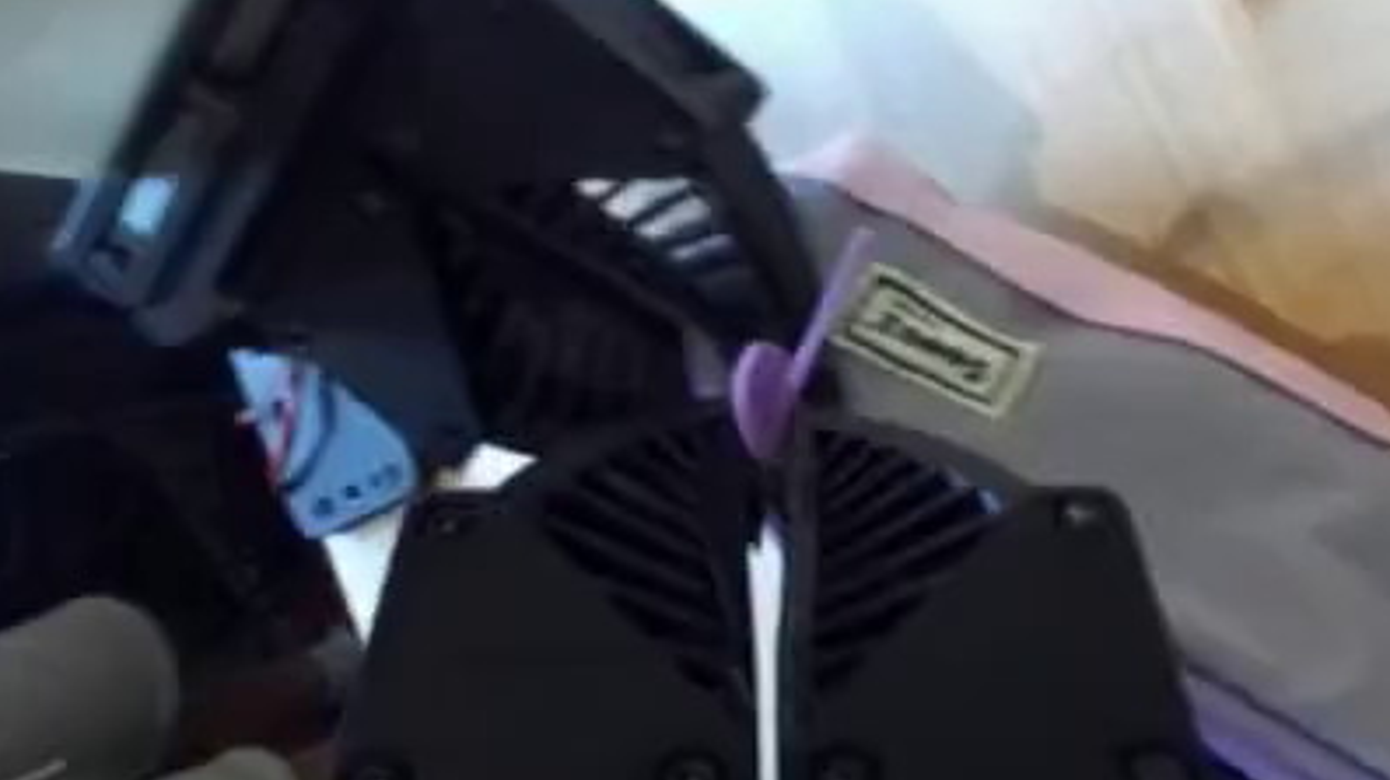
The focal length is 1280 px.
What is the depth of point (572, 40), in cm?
18.6
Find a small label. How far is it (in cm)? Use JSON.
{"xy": [961, 376], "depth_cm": 25.2}
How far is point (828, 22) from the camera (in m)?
0.336
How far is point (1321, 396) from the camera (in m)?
0.255
